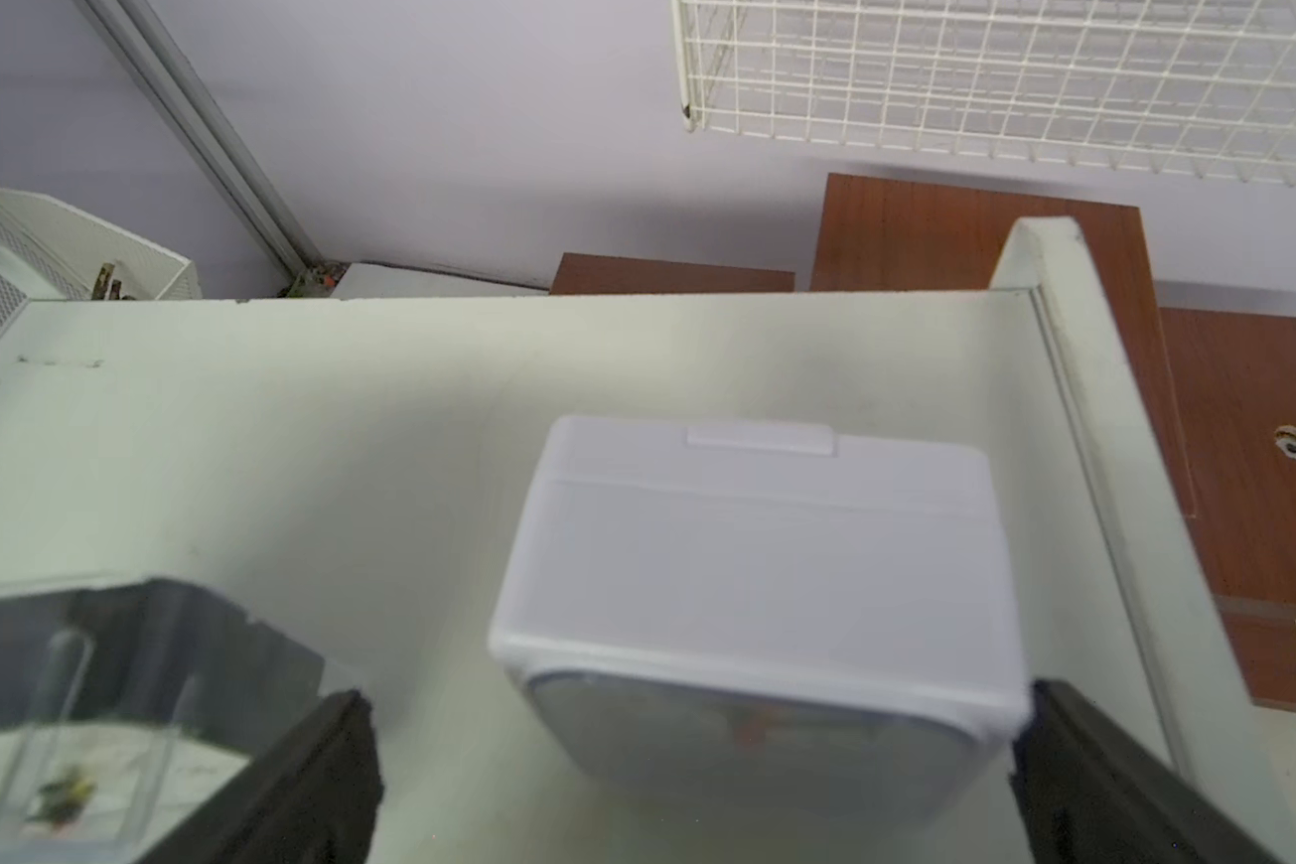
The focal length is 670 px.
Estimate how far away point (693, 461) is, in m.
0.08
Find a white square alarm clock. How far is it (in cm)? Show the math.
Location: (758, 617)
Opposite edges: (502, 584), (1020, 640)
Apparent span = √((1020 - 502)² + (640 - 584)²) = 521 px
Physical span ≈ 5.7 cm
Distance from the camera = focal length · physical span / apparent span = 670 · 5.7 / 521 = 7.3 cm
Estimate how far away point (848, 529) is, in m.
0.08
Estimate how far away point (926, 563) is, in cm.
7.5
